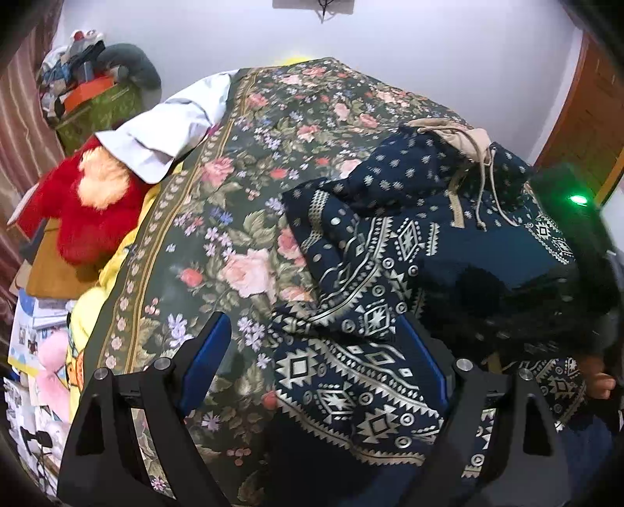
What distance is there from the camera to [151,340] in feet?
0.49

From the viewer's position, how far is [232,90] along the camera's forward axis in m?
0.48

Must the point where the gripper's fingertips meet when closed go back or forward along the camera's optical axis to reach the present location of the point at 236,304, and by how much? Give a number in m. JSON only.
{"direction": "forward", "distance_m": 0.067}

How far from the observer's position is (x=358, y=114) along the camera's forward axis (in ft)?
1.62

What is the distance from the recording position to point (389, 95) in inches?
21.36

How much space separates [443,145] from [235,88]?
0.51m

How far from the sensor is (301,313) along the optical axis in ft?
0.65

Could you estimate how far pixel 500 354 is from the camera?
16.1cm

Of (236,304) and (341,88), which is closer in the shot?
(236,304)

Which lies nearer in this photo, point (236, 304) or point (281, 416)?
point (281, 416)

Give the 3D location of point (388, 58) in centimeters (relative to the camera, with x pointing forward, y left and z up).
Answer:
(100.3, -44.4, 112.5)

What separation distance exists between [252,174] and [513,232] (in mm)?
381

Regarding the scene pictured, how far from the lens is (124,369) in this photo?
0.419 feet

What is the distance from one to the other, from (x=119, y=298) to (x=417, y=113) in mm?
706

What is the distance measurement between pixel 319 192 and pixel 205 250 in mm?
137

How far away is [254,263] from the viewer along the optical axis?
0.772 ft

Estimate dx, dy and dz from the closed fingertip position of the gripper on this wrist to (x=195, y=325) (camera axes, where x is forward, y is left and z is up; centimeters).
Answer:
(3.8, 9.2, -2.4)

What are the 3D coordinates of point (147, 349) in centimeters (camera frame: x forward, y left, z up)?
(14.4, 13.0, -7.7)

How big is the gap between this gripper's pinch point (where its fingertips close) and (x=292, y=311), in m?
0.07

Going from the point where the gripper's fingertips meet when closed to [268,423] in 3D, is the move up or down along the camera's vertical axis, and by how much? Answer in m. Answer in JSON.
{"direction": "down", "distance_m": 0.098}

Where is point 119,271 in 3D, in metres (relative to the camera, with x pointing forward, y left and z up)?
(0.190, 0.202, -0.021)

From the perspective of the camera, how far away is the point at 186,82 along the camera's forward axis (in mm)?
1027

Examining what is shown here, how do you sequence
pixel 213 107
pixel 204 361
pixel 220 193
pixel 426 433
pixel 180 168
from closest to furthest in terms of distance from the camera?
pixel 204 361, pixel 426 433, pixel 220 193, pixel 180 168, pixel 213 107

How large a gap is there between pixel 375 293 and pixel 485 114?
190.8cm

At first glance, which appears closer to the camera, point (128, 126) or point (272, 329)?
point (272, 329)

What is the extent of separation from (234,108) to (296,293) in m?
0.43

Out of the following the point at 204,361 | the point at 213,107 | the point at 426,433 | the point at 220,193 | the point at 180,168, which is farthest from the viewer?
the point at 213,107
